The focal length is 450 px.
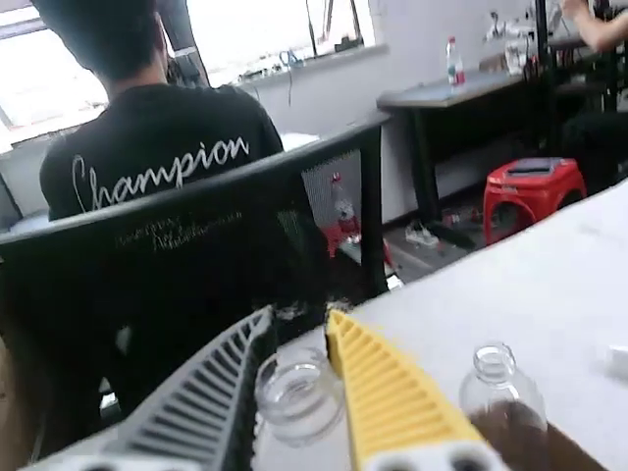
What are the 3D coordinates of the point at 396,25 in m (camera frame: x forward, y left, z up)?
(1.943, -0.404, 0.892)

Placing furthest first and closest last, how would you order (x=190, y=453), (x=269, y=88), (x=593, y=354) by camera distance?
(x=269, y=88) > (x=593, y=354) > (x=190, y=453)

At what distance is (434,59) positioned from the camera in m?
2.033

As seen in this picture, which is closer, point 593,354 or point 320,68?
point 593,354

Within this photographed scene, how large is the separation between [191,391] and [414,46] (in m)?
2.143

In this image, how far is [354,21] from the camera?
6.490 feet

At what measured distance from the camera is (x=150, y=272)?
0.539 meters

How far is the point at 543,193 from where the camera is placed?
1.476 meters

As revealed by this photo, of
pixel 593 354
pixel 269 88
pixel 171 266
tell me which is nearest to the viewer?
pixel 593 354

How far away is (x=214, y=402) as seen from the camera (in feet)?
0.299

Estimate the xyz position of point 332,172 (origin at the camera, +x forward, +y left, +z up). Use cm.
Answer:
(56.9, -3.6, 7.5)

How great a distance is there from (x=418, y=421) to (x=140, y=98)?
61.7 centimetres

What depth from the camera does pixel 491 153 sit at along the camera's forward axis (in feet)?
6.891

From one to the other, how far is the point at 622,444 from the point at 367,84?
1879 mm

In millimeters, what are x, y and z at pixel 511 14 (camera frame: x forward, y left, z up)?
(2072, -963, 1003)

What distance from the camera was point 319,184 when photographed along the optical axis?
57.0 centimetres

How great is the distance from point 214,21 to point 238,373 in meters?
2.018

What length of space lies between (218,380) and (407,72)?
211.6cm

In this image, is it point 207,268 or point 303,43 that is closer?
point 207,268

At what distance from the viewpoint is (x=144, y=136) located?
593 mm

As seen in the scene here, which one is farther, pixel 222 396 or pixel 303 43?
pixel 303 43

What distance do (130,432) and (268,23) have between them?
2071 millimetres

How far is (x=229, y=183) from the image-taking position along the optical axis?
527 millimetres
